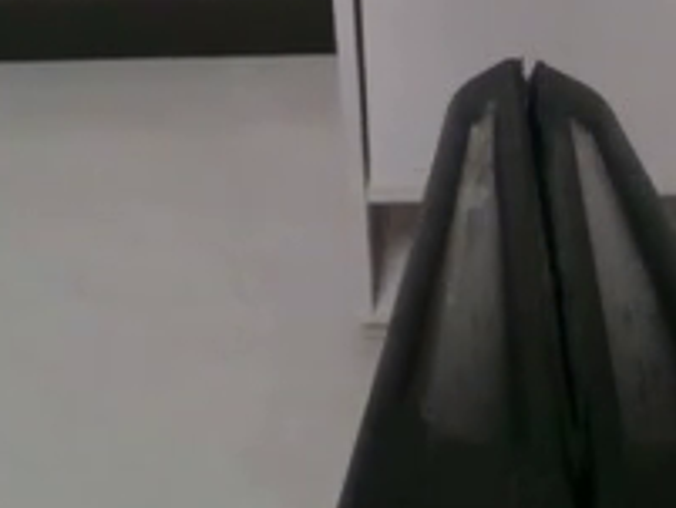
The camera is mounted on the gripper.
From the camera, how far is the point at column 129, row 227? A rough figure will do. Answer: 61cm
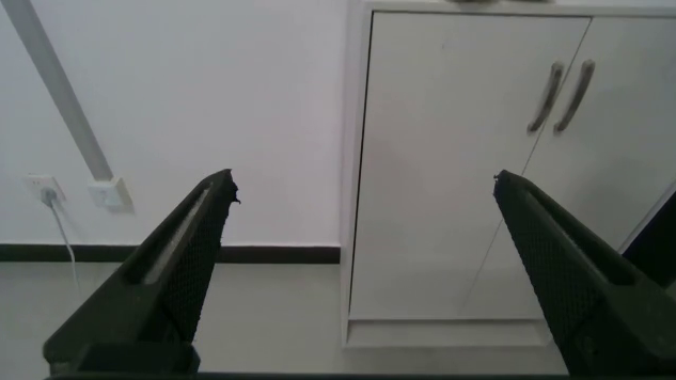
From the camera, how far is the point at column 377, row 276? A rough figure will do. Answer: 53cm
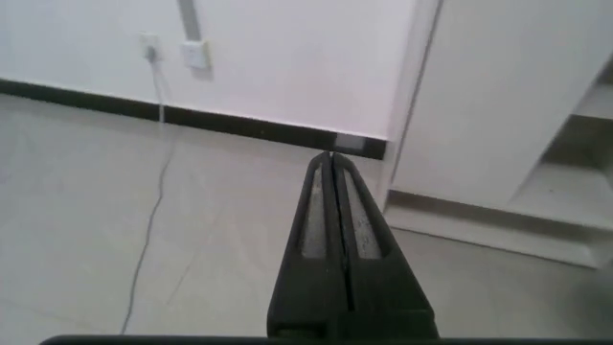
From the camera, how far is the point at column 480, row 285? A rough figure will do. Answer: 55cm
